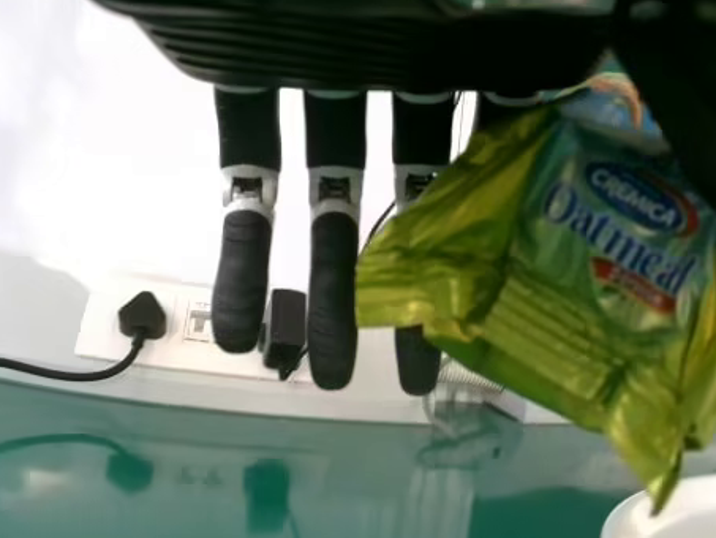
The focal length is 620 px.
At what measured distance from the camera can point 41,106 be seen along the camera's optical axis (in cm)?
48.0

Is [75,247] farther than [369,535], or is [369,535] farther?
[75,247]

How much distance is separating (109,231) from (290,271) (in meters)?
0.15

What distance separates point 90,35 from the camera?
494mm

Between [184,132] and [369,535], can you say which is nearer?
[369,535]

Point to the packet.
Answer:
(598, 280)

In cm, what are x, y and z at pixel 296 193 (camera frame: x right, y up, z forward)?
(-5.2, 6.3, 52.5)

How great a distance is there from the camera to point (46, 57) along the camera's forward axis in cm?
48.5

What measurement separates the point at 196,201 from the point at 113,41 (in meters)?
0.16

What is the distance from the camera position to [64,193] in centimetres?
47.8

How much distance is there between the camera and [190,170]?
502 millimetres

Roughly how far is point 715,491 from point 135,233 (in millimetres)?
439

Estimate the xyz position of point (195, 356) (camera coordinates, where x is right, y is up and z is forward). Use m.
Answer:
(-0.113, -0.062, 0.424)

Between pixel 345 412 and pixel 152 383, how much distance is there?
0.437ft

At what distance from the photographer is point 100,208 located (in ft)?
1.58

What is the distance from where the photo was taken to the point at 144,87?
50.0cm

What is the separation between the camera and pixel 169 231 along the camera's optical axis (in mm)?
492

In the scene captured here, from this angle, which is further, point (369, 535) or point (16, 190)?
point (16, 190)
